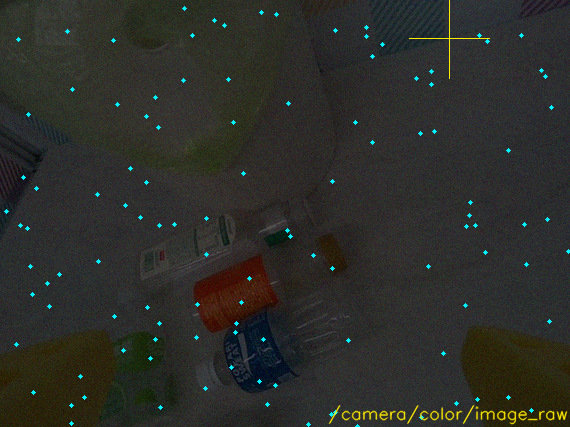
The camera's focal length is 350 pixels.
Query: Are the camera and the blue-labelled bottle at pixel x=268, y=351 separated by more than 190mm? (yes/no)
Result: yes
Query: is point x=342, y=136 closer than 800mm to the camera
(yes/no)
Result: yes
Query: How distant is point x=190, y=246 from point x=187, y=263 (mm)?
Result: approx. 18mm
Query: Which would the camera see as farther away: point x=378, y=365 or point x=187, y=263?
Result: point x=187, y=263
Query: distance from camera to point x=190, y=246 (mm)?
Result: approx. 373mm
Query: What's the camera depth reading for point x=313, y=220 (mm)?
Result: approx. 374mm
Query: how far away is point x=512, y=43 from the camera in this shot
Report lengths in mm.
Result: approx. 420mm
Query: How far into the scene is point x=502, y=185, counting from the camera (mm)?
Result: approx. 341mm
